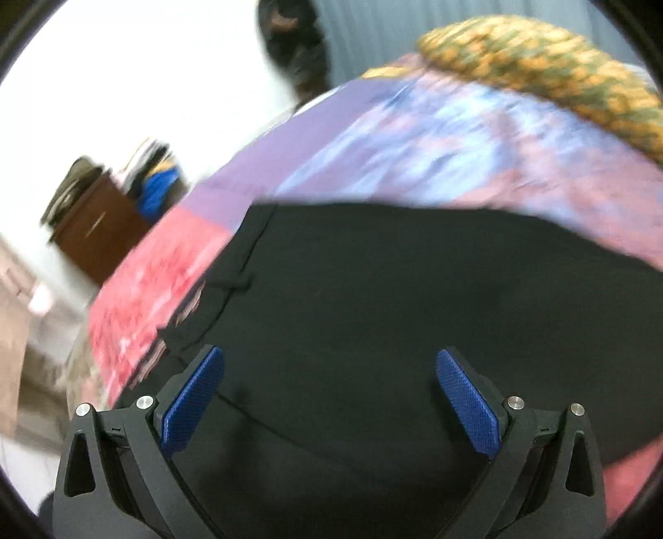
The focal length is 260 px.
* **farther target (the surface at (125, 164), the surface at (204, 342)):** the surface at (125, 164)
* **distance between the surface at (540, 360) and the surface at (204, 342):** 21 cm
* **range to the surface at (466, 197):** 21 cm
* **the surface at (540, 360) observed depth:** 10 cm
